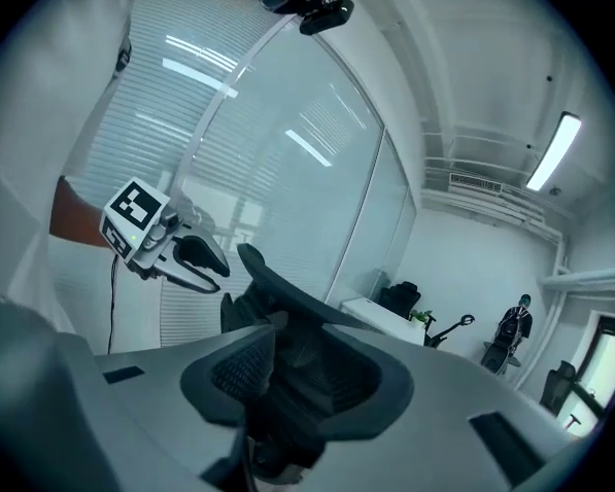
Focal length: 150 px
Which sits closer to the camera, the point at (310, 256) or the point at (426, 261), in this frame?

The point at (310, 256).

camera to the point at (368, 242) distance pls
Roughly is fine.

Roughly 57 inches.

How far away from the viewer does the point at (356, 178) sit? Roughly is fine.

Roughly 41 inches.

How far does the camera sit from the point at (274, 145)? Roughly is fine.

Roughly 23 inches.

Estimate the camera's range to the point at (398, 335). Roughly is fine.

Roughly 43 inches.

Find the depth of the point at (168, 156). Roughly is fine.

Roughly 14 inches.

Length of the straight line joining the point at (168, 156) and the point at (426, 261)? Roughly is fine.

Roughly 142 inches.

